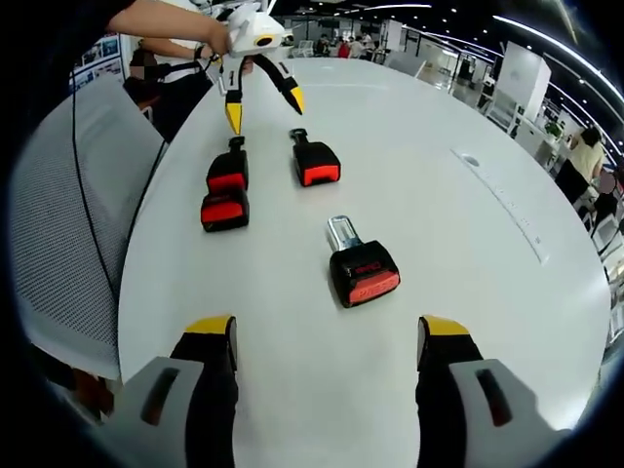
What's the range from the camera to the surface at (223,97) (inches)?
21.5 in.

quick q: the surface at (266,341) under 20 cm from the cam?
Yes.

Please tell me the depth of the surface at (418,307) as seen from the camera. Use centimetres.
15.9 cm.

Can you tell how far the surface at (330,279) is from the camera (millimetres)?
176 mm.

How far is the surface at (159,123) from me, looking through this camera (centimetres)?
89.6 cm.

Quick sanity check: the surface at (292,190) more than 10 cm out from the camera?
Yes.

